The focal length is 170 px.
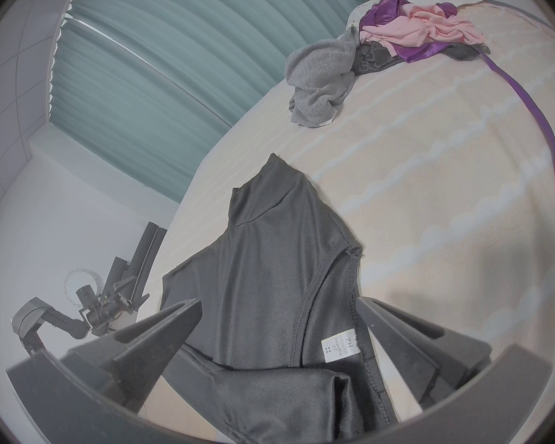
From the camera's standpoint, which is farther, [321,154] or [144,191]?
[144,191]

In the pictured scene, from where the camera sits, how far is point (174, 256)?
0.569 meters

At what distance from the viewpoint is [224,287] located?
25.0 cm

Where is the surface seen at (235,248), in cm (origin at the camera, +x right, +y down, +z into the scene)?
(-7.1, 4.5, 28.1)

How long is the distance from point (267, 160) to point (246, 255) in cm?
20.8

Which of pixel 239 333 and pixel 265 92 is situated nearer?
pixel 239 333

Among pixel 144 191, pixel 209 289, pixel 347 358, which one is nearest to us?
pixel 347 358

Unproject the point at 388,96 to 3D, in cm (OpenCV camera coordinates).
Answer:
(17.8, -19.7, 20.0)

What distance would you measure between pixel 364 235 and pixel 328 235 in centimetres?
3.4

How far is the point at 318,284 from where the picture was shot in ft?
0.495

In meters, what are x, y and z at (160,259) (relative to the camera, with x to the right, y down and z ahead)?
(-0.600, 0.197, 0.754)

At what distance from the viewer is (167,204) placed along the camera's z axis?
2.276 metres

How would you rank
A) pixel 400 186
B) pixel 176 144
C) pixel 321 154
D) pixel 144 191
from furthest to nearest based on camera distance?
pixel 144 191 > pixel 176 144 > pixel 321 154 > pixel 400 186

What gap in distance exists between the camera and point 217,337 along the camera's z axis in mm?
207

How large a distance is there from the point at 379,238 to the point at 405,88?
0.251 m

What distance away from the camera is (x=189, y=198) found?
88.4 cm

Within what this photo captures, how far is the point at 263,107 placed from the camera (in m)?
0.784

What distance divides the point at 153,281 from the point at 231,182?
63.1cm

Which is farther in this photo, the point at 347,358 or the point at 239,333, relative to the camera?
the point at 239,333

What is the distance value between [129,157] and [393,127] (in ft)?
8.461

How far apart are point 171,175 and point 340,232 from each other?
2367 mm

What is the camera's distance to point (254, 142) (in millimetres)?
522

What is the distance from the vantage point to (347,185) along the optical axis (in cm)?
19.1
